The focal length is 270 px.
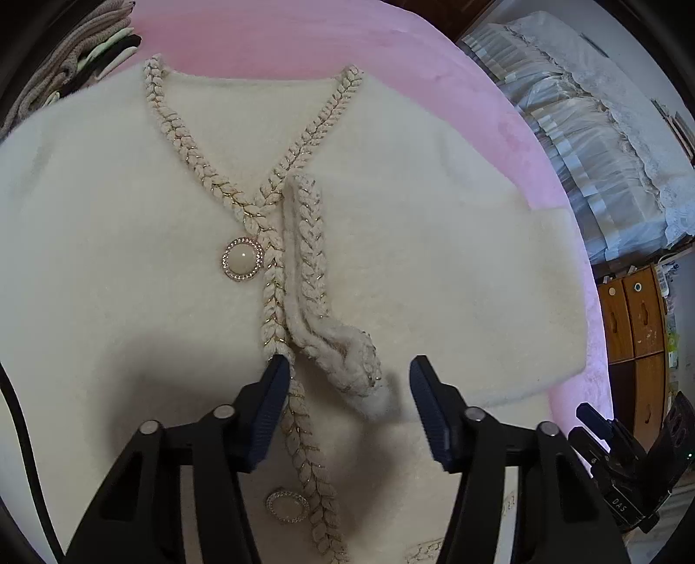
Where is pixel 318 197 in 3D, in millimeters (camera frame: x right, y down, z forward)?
(-15, -55, 143)

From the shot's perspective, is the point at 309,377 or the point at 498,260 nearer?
the point at 309,377

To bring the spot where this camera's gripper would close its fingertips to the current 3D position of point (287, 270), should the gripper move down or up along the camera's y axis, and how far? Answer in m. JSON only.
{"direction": "up", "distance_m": 0.047}

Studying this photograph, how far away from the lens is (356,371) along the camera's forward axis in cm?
11.0

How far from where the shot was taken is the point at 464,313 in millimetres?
174

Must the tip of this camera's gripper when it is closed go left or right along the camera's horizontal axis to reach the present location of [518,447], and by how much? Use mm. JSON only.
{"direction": "right", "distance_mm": 52}

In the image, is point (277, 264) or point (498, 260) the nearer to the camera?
point (277, 264)

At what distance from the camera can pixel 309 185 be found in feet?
0.462

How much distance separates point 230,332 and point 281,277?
0.037 m

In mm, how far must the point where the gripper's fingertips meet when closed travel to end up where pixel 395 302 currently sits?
49

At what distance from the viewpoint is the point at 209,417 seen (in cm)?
7.0

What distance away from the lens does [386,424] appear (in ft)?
0.440

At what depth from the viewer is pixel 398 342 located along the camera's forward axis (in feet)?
0.485

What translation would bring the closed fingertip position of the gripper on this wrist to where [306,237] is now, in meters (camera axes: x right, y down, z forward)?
(-0.020, -0.065, 0.004)

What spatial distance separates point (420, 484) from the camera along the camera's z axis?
13.1 cm

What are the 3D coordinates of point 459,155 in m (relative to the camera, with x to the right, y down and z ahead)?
(0.115, -0.141, 0.226)

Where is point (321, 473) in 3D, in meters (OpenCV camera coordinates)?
(-0.012, 0.089, 0.112)

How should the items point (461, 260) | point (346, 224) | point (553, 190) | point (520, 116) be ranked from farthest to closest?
point (520, 116), point (553, 190), point (461, 260), point (346, 224)

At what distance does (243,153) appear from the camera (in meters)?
0.140

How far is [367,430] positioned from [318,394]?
3.5cm

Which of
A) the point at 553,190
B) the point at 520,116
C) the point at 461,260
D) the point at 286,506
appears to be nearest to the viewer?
the point at 286,506

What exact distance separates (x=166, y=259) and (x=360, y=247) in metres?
0.107

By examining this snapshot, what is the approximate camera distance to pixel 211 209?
0.123 metres

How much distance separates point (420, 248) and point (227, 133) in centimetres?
15.2

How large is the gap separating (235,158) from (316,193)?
0.185 ft

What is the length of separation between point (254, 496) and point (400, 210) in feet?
0.630

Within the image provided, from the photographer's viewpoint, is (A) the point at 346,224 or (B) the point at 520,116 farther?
(B) the point at 520,116
